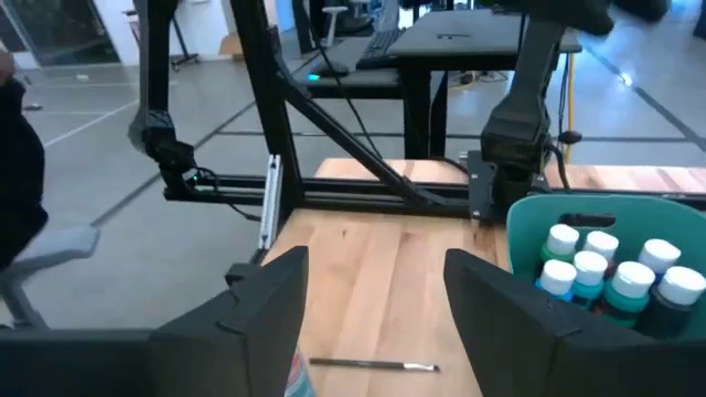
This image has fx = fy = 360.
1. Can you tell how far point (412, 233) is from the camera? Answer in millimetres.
552 millimetres.
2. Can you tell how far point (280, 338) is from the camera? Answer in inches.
3.0 inches.
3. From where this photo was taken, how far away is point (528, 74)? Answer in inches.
18.0 inches.
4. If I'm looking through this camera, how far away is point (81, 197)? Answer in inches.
97.4 inches.
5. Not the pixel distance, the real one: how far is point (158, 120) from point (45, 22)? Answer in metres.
6.158 metres.
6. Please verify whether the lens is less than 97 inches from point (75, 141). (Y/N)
N.
